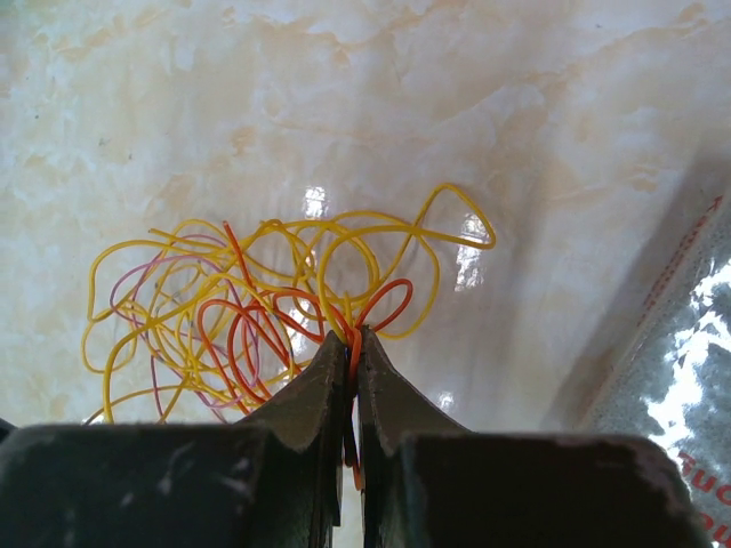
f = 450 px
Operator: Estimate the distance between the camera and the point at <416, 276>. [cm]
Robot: Approximately 18.2 cm
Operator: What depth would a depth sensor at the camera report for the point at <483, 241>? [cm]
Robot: Approximately 17.1 cm
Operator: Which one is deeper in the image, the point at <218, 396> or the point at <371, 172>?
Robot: The point at <218, 396>
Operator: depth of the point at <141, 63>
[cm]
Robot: Approximately 23.0 cm
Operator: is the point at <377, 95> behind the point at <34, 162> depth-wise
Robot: No
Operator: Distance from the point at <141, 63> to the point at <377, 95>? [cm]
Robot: Approximately 13.6 cm
